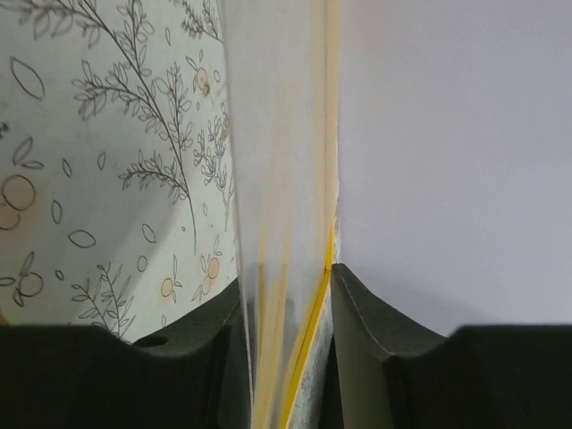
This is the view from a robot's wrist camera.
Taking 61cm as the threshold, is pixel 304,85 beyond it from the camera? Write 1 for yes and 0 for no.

0

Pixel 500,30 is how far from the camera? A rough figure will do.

35cm.

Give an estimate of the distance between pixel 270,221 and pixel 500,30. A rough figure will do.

29cm.

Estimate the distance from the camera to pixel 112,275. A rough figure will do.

13cm.

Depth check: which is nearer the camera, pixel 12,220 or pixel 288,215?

Pixel 12,220.

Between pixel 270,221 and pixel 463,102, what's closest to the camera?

Pixel 270,221.

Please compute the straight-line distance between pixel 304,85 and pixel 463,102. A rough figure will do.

21cm.

